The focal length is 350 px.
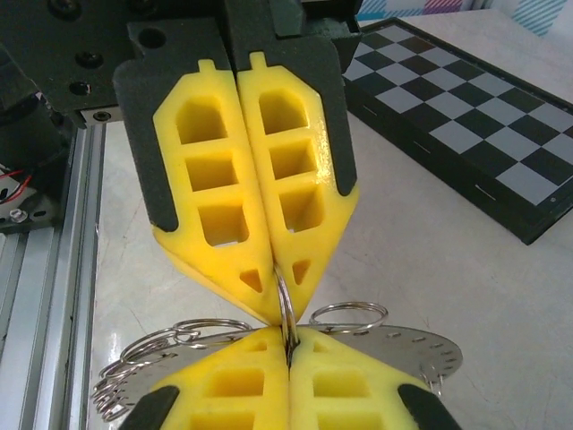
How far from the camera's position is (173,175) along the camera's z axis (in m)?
0.079

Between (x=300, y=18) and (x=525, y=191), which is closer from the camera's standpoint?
(x=300, y=18)

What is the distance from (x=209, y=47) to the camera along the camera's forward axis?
0.277 ft

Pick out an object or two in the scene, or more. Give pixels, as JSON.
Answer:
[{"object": "flat metal tag", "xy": [407, 344]}]

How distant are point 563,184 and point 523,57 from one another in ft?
1.125

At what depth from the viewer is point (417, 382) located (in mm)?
65

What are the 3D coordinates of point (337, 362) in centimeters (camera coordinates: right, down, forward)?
(1.1, 3.0, 7.2)

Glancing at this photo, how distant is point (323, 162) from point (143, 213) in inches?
11.47

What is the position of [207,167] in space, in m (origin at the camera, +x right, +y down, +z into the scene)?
(-0.018, -0.011, 0.084)

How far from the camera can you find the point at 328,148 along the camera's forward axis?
0.088 metres

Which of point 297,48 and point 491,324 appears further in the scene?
point 491,324

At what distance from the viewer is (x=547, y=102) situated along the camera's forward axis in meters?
0.403

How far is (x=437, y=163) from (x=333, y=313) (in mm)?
202

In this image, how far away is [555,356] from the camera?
262 millimetres

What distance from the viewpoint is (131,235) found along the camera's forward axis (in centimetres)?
32.4

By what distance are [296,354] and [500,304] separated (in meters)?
0.280

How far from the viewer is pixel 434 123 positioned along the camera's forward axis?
37.5 centimetres

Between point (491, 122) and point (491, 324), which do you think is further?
point (491, 122)
